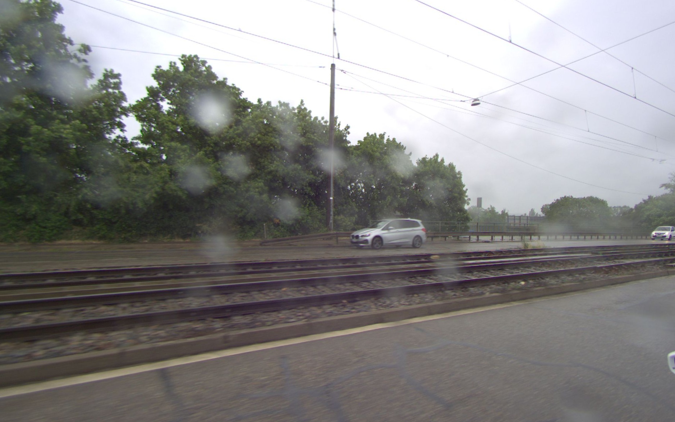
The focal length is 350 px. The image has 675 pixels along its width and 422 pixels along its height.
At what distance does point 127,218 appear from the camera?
1892 cm

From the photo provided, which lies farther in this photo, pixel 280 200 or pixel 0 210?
pixel 280 200

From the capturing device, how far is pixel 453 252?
14858mm

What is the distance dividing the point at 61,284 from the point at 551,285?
10286 millimetres

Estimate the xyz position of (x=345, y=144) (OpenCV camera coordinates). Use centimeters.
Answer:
(67, -501, 2774)

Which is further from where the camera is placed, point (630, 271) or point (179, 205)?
point (179, 205)

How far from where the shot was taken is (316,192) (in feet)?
106

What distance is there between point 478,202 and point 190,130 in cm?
2482

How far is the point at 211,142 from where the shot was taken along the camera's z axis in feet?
73.2

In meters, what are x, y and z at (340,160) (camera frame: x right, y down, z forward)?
(0.29, -3.93, 28.54)

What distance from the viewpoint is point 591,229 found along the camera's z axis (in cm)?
4353

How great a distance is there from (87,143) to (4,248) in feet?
20.1

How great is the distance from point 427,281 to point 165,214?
16832 mm

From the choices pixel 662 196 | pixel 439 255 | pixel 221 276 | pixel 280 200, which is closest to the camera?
pixel 221 276

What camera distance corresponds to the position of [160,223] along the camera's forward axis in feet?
65.0

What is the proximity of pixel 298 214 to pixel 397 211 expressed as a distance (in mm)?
16374

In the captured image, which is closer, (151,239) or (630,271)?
(630,271)

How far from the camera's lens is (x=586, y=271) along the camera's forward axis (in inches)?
379

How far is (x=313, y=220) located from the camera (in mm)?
24727

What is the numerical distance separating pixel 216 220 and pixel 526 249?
1717 cm

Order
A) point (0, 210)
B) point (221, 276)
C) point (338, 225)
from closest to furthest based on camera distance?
1. point (221, 276)
2. point (0, 210)
3. point (338, 225)

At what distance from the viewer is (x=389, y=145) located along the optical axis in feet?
101

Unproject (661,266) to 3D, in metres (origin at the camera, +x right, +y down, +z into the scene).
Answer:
(10.13, 1.67, 10.91)
